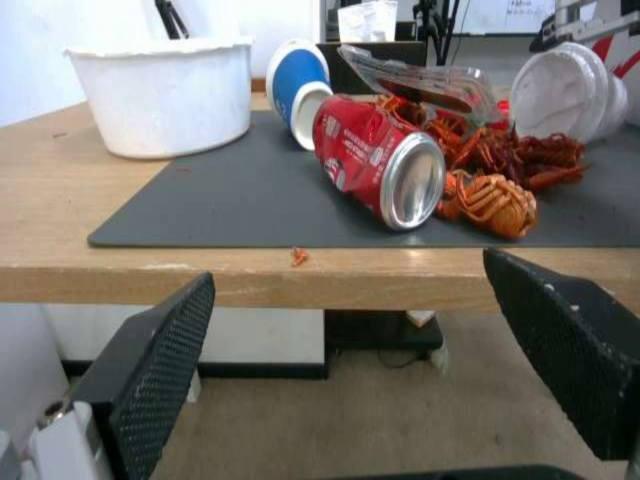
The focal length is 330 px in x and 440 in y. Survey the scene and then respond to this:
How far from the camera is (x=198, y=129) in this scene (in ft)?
1.242

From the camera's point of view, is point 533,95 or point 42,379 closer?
point 533,95

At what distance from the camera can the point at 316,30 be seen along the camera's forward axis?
28.87 inches

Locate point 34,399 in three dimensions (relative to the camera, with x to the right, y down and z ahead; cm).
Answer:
(-89.3, 36.7, 100.9)

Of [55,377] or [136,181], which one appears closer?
[136,181]

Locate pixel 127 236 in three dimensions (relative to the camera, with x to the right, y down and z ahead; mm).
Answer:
(-146, -4, 245)

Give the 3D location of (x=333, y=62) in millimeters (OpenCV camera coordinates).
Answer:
(31, -284, 674)

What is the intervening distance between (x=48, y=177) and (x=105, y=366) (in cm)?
37.7

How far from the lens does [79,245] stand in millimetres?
242

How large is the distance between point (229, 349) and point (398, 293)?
1073 mm

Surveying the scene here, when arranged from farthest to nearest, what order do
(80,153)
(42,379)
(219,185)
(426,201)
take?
1. (42,379)
2. (80,153)
3. (219,185)
4. (426,201)

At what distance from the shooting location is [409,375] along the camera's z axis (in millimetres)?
1184

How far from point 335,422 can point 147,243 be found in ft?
3.103

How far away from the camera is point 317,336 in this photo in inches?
44.45

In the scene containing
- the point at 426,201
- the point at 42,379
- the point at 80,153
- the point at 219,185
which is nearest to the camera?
the point at 426,201

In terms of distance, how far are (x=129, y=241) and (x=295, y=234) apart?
0.124 m

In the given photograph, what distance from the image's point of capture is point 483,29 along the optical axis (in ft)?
7.828

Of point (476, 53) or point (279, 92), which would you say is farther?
point (476, 53)

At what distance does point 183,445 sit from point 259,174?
93.3cm

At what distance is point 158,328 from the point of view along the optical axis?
0.284 feet

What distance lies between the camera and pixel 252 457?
98.1cm

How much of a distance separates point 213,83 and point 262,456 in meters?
0.876

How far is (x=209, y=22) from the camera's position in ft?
2.487
